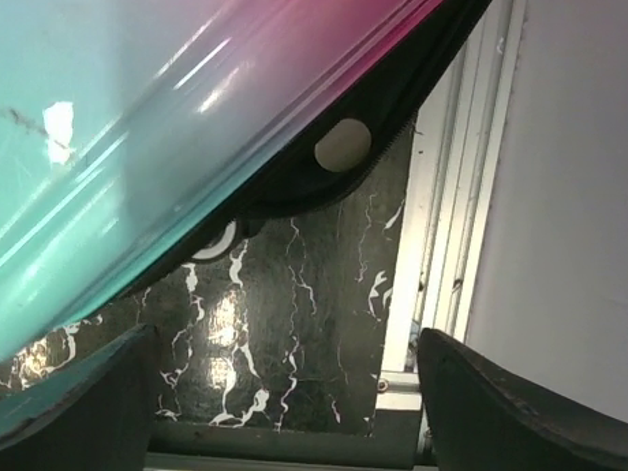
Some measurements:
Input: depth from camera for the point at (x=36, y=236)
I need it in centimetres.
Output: 15.6 centimetres.
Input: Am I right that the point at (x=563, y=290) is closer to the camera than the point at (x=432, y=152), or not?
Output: Yes.
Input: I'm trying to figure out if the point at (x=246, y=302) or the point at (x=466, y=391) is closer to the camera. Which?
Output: The point at (x=466, y=391).
